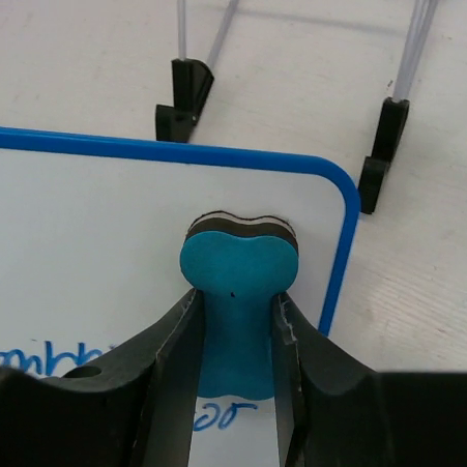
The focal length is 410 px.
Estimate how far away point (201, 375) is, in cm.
14.9
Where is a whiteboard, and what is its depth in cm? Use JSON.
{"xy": [56, 232], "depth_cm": 14.3}
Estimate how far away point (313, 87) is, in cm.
28.7
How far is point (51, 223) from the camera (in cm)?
14.1
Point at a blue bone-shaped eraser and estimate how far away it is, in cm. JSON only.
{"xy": [240, 261], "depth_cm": 13.2}
